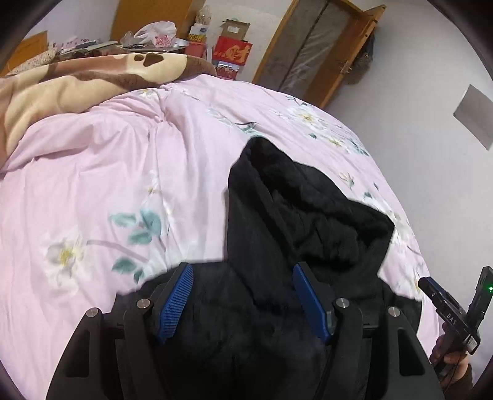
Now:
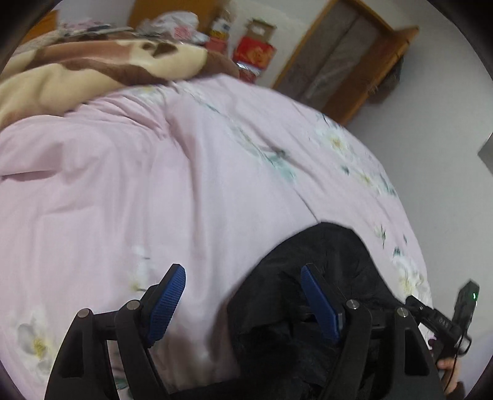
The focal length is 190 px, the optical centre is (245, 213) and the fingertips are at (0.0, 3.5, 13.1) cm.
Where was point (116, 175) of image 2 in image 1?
[134, 141]
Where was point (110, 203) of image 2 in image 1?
[131, 157]
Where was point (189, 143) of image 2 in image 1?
[180, 120]
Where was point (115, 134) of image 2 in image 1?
[128, 119]
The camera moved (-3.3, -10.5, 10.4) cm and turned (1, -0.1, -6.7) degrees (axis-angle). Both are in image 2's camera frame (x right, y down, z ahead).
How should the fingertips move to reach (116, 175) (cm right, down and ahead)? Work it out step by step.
Same point in image 1: (134, 141)
Lens distortion: too large to triangulate
Estimated depth ≈ 19.3 cm
Right of the camera ≈ -15.9 cm
Down from the camera ≈ -4.7 cm
From the fingertips = (right, down, depth) - fingertips = (-15.9, -4.7, 19.3) - (0.0, 3.5, 13.1) = (-15.9, -8.2, 6.2) cm
Between the fingers? no
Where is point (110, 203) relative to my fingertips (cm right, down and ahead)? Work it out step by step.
Same point in image 1: (131, 157)
Lens distortion: too large to triangulate
Estimated depth ≈ 17.6 cm
Right of the camera ≈ -15.2 cm
Down from the camera ≈ -1.2 cm
From the fingertips = (right, down, depth) - fingertips = (-15.2, -1.2, 17.6) - (0.0, 3.5, 13.1) = (-15.2, -4.7, 4.5) cm
Between the fingers? no
